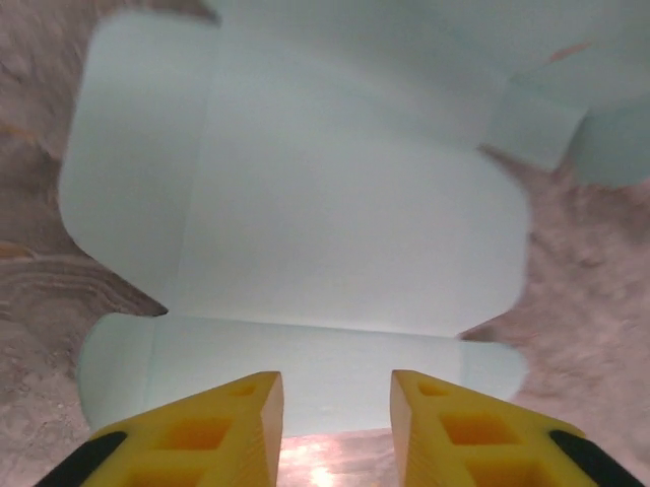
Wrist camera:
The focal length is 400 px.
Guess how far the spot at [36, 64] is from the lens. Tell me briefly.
It's about 12.1 centimetres away.
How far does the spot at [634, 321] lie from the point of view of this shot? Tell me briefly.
Its depth is about 29.0 centimetres.
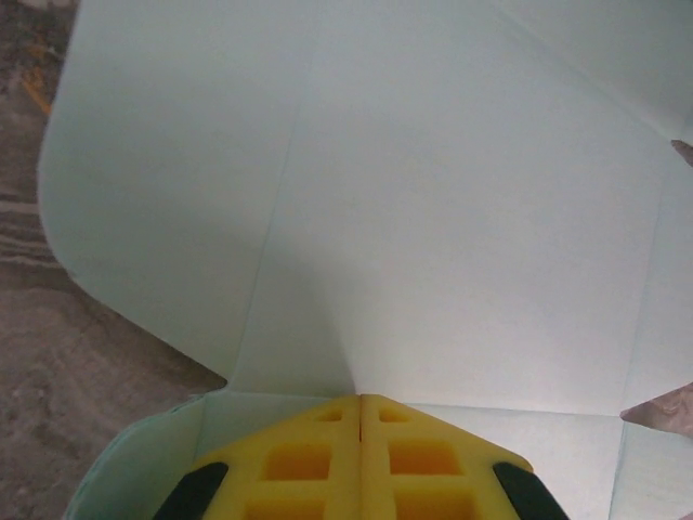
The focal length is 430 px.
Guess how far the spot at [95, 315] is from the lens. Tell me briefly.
It's about 7.1 centimetres away.
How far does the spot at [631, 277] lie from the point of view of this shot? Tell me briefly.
Its depth is about 14.8 centimetres.
